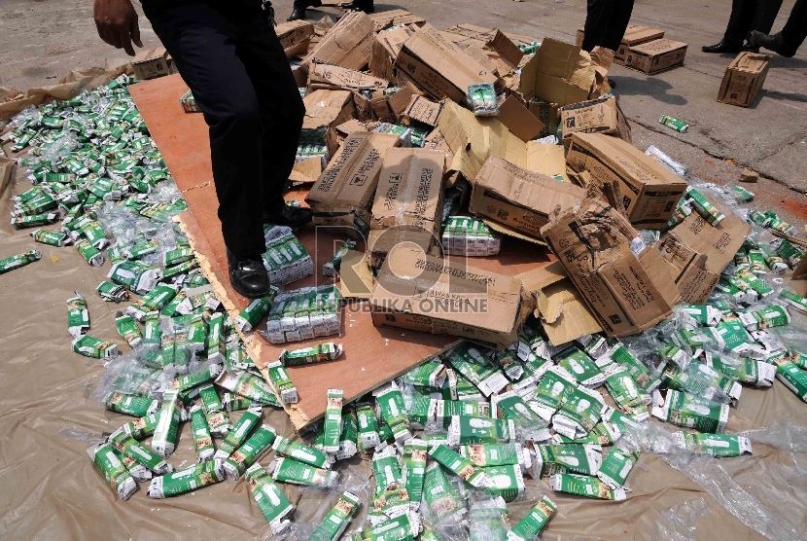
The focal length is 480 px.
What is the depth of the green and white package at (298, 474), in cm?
174.4
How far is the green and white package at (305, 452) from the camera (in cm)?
179.3
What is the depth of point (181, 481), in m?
1.742
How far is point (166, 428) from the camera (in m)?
1.885
